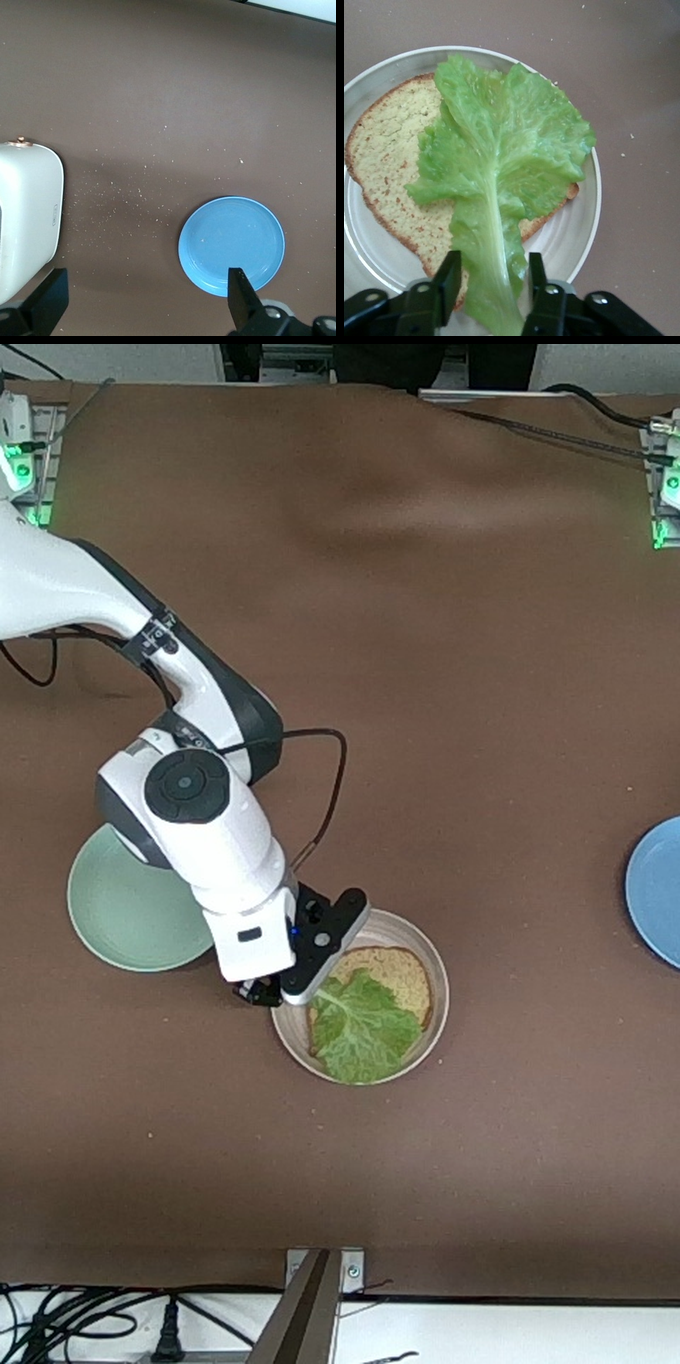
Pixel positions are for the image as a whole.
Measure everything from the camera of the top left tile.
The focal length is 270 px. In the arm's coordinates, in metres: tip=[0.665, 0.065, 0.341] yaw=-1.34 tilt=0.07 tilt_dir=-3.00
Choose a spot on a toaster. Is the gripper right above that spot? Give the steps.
Toaster: at (17, 203)
Going straight down, the gripper lands at: (162, 174)
Gap right in the picture ≈ -0.187 m
Gap up in the picture ≈ -0.007 m
Picture right, in the arm's axes = (cos(yaw), sin(yaw)) = (cos(-1.34), sin(-1.34)) = (0.229, -0.973)
Picture up, in the arm's axes = (-sin(yaw), cos(yaw)) = (0.973, 0.229)
Move = gap right × picture right + gap up × picture up = -0.187 × (0.229, -0.973) + (-0.007) × (0.973, 0.229) = (-0.050, 0.180) m
Goal = tip + move = (0.665, 0.065) + (-0.050, 0.180) = (0.615, 0.245) m
Distance to move = √((-0.050)² + 0.180²) = 0.187 m
Lined up (within 0.02 m)? 0.187 ≥ 0.02, so no
